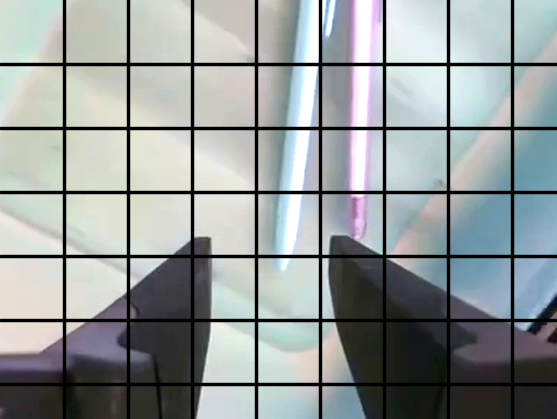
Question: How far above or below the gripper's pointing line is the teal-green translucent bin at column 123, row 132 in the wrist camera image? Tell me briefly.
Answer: Target offset 0.008 meters up.

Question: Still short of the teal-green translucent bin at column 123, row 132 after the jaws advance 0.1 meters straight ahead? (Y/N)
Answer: N

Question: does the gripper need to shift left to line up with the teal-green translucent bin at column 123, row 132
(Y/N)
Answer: Y

